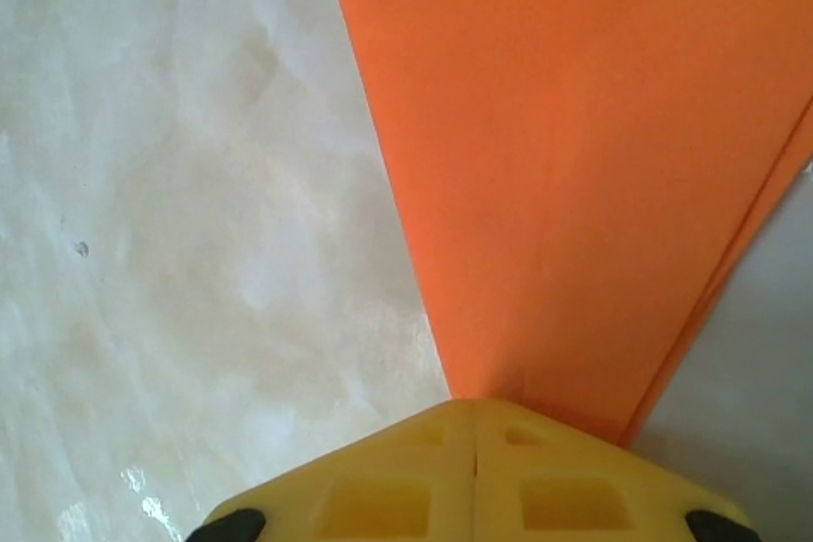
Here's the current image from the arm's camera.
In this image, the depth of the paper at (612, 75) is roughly 3.2 inches.
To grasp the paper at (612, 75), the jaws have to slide right.
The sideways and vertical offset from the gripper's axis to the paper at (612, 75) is 0.6 inches to the right and 1.9 inches up.
